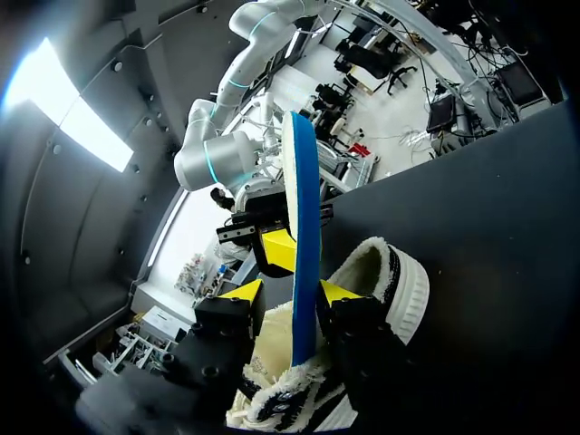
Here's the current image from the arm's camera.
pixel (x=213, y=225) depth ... 407.9 cm
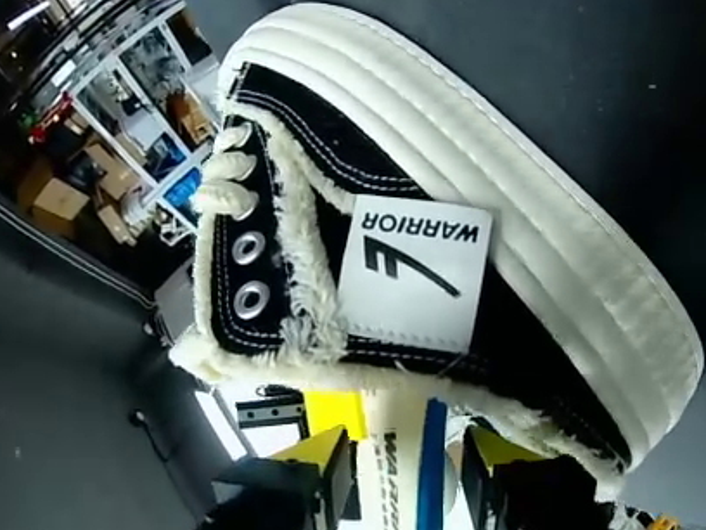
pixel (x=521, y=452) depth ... 7.0 cm
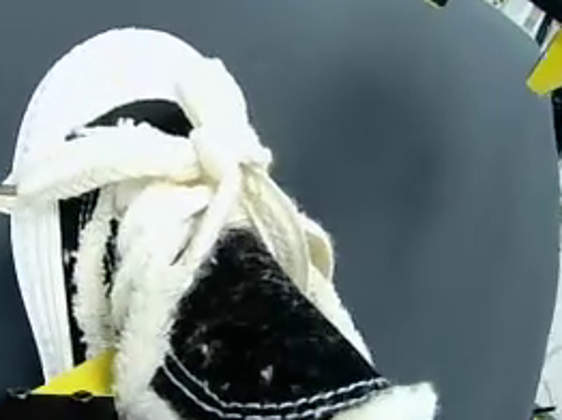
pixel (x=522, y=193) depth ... 38.3 cm
